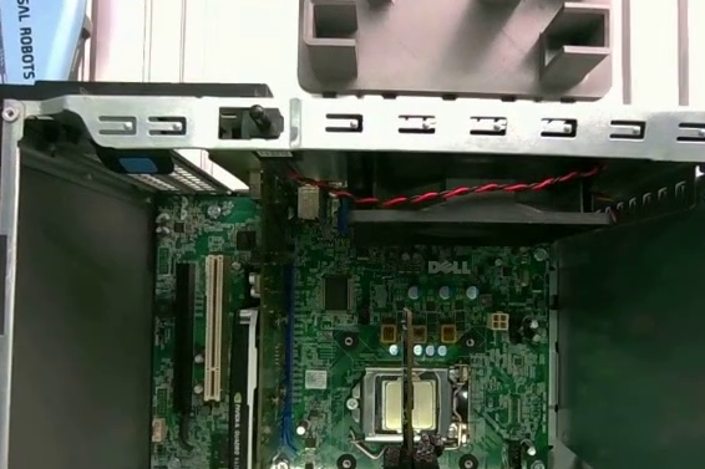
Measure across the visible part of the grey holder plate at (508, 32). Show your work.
True size: about 18.0 cm
Opposite edges: (300, 33), (608, 33)
Size in pixels = 608 - 300 = 308 px
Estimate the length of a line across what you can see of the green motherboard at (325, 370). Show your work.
True size: about 24.2 cm
Opposite edges: (154, 369), (547, 373)
Size in pixels = sqrt((547 - 154)^2 + (373 - 369)^2) = 393 px
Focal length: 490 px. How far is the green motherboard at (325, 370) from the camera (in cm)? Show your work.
Distance = focal length * true size / size in pixels = 490 * 24.2 / 393 = 30.2 cm
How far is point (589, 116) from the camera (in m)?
0.152
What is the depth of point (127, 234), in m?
0.271
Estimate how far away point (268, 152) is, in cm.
15.8
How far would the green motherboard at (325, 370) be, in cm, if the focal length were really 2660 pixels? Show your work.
Distance = focal length * true size / size in pixels = 2660 * 24.2 / 393 = 163.8 cm
